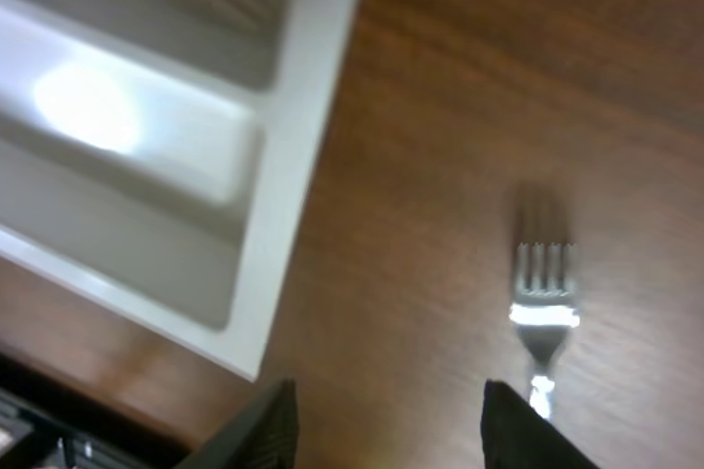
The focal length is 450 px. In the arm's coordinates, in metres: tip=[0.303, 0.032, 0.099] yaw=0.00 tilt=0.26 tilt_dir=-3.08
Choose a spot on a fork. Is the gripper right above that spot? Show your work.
Fork: at (544, 314)
Where the gripper would land: (451, 212)
Error right in the image ≈ 0.044 m
Error up in the image ≈ -0.043 m
Image right, in the arm's axes = (cos(yaw), sin(yaw)) = (cos(0.00), sin(0.00)) = (1.000, 0.000)
Image up, in the arm's axes = (-sin(yaw), cos(yaw)) = (0.000, 1.000)
Move = error right · image right + error up · image up = 0.044 · (1.000, 0.000) + (-0.043) · (0.000, 1.000) = (0.044, -0.043) m
New position = tip + move = (0.303, 0.032) + (0.044, -0.043) = (0.347, -0.011) m
Distance to move = √(0.044² + (-0.043)²) = 0.062 m
Lined up (within 0.02 m)? 0.062 ≥ 0.02, so no
